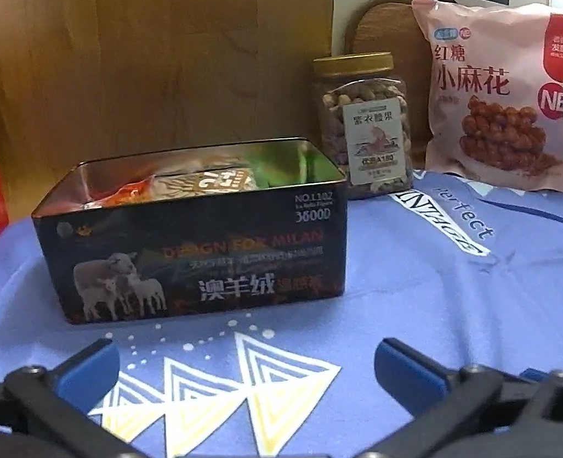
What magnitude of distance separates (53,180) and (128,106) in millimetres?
131

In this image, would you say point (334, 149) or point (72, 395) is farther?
point (334, 149)

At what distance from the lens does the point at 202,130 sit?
0.470m

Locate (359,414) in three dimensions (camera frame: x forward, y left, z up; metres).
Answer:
(0.194, -0.042, -0.095)

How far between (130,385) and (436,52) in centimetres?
47.0

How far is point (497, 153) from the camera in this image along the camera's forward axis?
42.9 cm

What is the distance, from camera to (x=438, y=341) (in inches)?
9.15

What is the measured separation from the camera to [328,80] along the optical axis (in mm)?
407

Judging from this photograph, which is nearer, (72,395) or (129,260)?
(72,395)

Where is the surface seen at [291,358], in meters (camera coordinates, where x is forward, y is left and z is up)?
(0.229, -0.006, -0.075)

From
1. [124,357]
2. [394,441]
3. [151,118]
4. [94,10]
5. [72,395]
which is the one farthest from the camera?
[151,118]

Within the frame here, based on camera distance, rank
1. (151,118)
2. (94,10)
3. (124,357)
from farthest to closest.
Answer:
(151,118) > (94,10) > (124,357)

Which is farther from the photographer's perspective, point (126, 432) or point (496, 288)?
point (496, 288)

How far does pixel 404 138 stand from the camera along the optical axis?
0.420m

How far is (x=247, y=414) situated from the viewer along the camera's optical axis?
0.639ft

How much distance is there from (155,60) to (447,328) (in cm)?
39.0

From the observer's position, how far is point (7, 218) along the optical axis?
16.10 inches

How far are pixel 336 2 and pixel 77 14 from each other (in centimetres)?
29.8

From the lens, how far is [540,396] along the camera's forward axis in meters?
0.076

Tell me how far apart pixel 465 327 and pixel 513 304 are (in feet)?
0.182

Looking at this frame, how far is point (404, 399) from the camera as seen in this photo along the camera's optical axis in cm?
11.8

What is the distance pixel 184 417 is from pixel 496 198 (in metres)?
0.366

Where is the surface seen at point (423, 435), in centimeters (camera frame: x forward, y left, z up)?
(6.6, -2.7, -3.8)
